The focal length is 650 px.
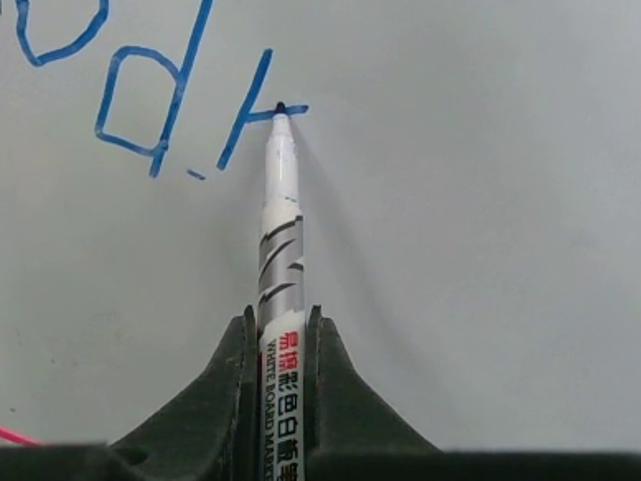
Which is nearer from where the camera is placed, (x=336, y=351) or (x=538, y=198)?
(x=336, y=351)

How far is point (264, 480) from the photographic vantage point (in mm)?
92

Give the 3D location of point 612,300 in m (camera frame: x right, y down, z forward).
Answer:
(0.082, 0.017, 0.181)

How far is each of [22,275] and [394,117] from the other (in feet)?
0.462

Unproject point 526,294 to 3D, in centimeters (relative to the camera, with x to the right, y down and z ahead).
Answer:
(5.9, 1.5, 18.5)

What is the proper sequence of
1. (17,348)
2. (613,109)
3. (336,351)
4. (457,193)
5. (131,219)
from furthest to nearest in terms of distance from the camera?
1. (17,348)
2. (131,219)
3. (457,193)
4. (613,109)
5. (336,351)

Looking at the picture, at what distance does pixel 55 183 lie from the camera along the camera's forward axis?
7.72 inches

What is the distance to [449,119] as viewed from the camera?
16.1 centimetres

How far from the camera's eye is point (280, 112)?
168 mm

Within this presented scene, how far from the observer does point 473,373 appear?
205mm

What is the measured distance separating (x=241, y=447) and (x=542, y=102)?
0.110 m

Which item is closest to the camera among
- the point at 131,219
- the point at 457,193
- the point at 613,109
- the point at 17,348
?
the point at 613,109

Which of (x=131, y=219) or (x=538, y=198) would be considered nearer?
(x=538, y=198)

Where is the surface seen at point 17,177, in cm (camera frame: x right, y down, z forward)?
(-9.3, -1.9, 19.8)

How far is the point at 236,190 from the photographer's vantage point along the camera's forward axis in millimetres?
185

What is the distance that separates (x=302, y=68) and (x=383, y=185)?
0.124ft

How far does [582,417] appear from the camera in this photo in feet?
0.679

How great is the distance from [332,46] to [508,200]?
6.0 cm

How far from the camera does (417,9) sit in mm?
149

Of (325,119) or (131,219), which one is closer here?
(325,119)

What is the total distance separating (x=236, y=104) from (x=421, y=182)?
0.173 feet

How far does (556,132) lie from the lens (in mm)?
158

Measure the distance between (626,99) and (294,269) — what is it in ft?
0.286
